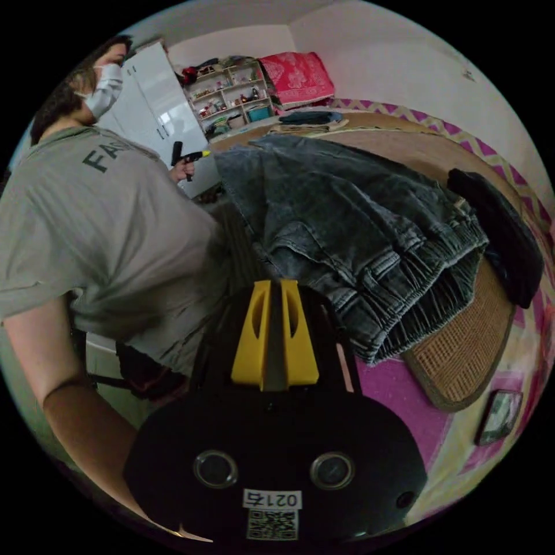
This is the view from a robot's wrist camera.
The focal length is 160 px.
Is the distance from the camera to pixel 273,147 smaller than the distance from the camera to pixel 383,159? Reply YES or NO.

NO

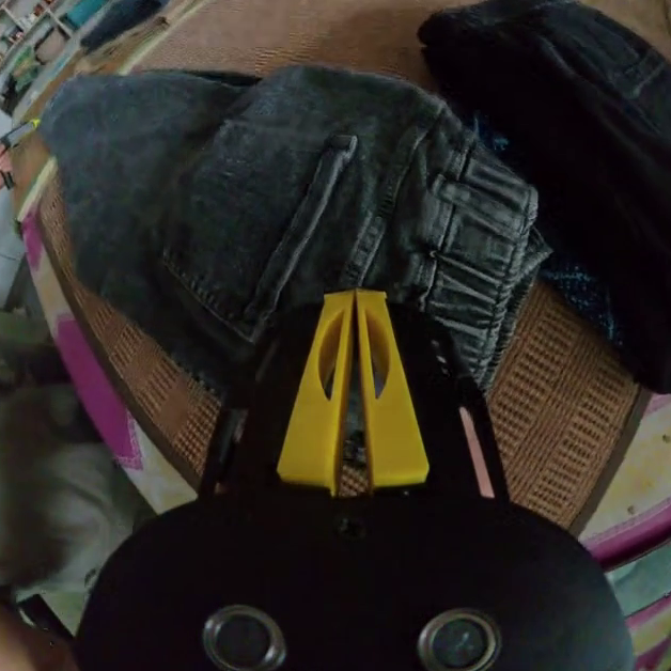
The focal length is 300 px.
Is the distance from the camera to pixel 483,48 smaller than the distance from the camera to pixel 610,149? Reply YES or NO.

NO

